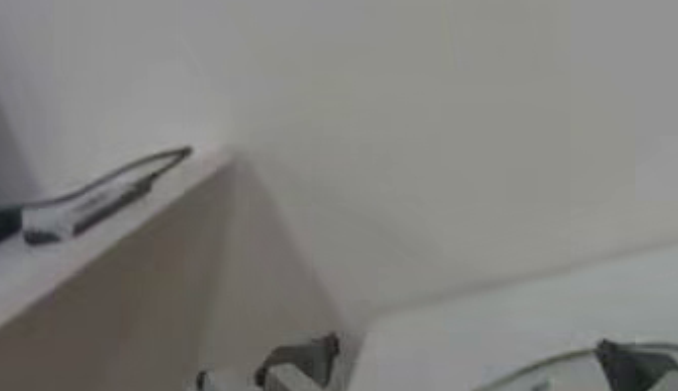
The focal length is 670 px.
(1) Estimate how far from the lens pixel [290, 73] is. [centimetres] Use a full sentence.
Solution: Pixel [290, 73] has a depth from the camera of 60.2 cm.
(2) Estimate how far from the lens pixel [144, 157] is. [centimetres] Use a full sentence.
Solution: Pixel [144, 157] has a depth from the camera of 65.3 cm.
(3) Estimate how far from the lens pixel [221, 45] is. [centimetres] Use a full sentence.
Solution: Pixel [221, 45] has a depth from the camera of 61.0 cm.
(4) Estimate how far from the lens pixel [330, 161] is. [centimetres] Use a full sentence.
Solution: Pixel [330, 161] has a depth from the camera of 61.9 cm.
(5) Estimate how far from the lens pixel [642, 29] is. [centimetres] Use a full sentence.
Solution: Pixel [642, 29] has a depth from the camera of 51.7 cm.
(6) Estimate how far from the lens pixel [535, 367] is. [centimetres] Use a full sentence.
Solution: Pixel [535, 367] has a depth from the camera of 46.9 cm.
